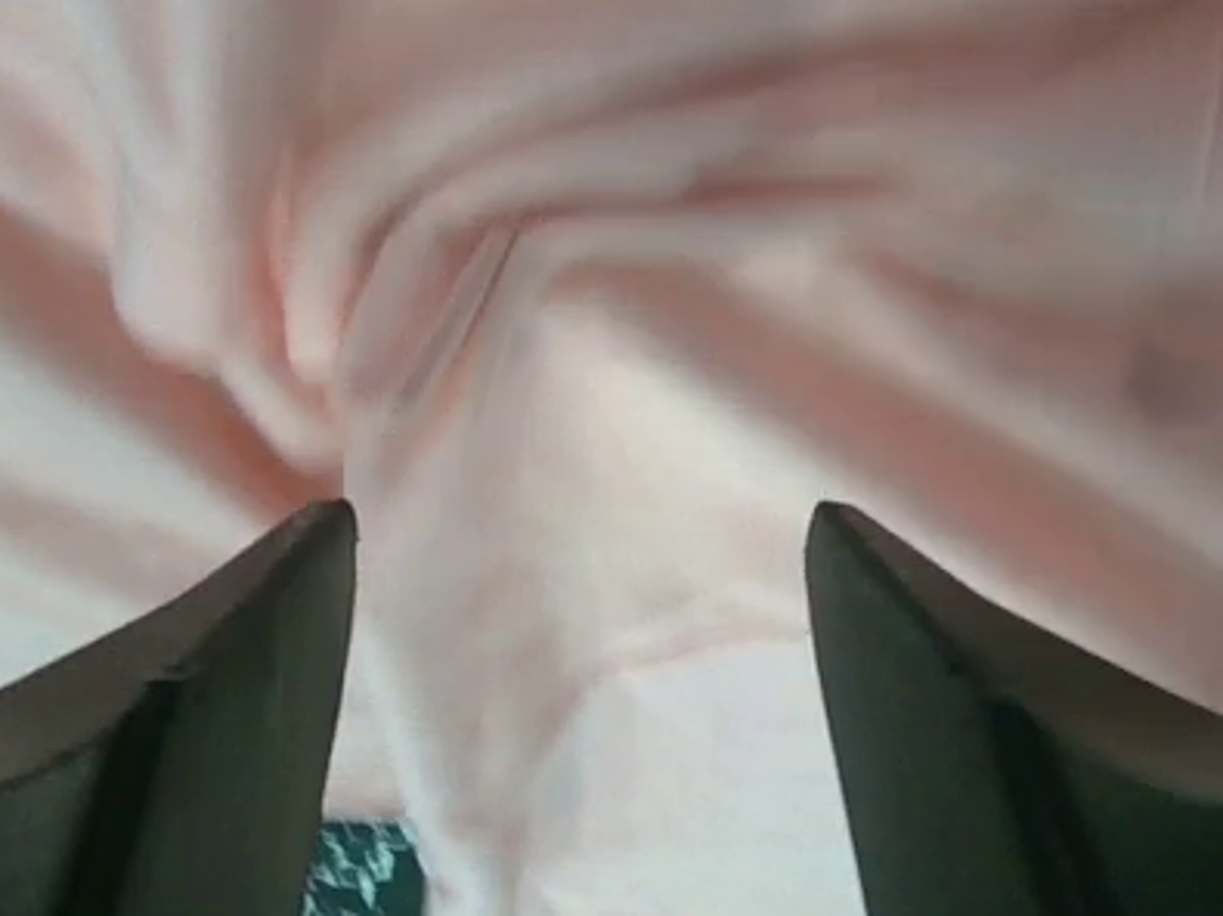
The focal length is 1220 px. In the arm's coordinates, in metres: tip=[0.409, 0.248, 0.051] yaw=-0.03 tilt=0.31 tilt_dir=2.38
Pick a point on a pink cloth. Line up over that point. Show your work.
Pink cloth: pixel (596, 94)
Spot straight below the gripper: (644, 335)
Offset right in the picture ≈ -0.007 m
Offset up in the picture ≈ 0.039 m
Picture right, in the arm's axes = (cos(yaw), sin(yaw)) = (cos(-0.03), sin(-0.03)) = (1.000, -0.030)
Picture up, in the arm's axes = (-sin(yaw), cos(yaw)) = (0.030, 1.000)
Move = offset right × picture right + offset up × picture up = -0.007 × (1.000, -0.030) + 0.039 × (0.030, 1.000) = (-0.006, 0.039) m
Target = tip + move = (0.409, 0.248) + (-0.006, 0.039) = (0.403, 0.287) m
Length of the move = √((-0.006)² + 0.039²) = 0.039 m
Already lined up (within 0.02 m)? 0.039 ≥ 0.02, so no
